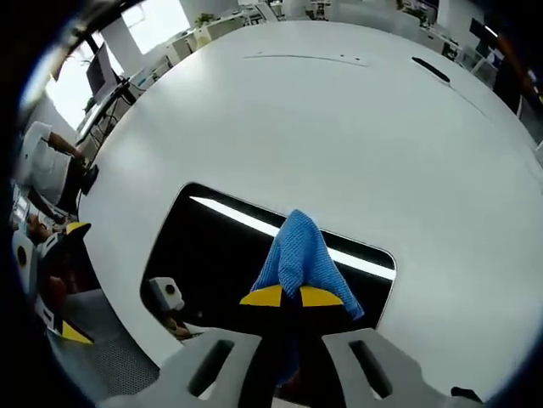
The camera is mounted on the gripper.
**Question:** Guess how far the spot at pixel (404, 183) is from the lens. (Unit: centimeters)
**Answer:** 14.7 cm

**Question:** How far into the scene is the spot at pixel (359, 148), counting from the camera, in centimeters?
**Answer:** 16.9 cm

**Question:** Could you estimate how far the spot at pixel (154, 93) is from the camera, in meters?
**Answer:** 0.386 m

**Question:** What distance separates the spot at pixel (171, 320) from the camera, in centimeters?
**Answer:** 12.8 cm

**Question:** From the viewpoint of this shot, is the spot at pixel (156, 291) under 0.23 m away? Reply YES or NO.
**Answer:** YES

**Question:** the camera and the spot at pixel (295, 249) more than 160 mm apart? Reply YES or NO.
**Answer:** NO

